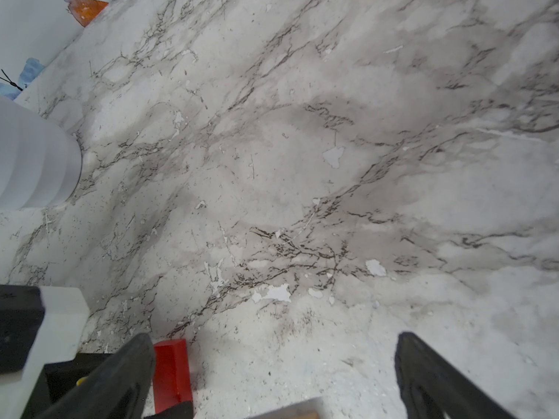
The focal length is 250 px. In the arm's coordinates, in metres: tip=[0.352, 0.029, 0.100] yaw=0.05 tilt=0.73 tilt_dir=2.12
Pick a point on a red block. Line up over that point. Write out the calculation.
Red block: at (170, 386)
Going straight down, the gripper lands at: (320, 303)
Error right in the picture ≈ -0.118 m
Error up in the picture ≈ -0.066 m
Picture right, in the arm's axes = (cos(yaw), sin(yaw)) = (cos(0.05), sin(0.05)) = (0.999, 0.050)
Picture up, in the arm's axes = (-sin(yaw), cos(yaw)) = (-0.050, 0.999)
Move = error right × picture right + error up × picture up = -0.118 × (0.999, 0.050) + (-0.066) × (-0.050, 0.999) = (-0.115, -0.072) m
Target = tip + move = (0.352, 0.029) + (-0.115, -0.072) = (0.237, -0.043) m
Length of the move = √((-0.115)² + (-0.072)²) = 0.136 m
Lined up to begin with (within 0.02 m)? 0.136 ≥ 0.02, so no
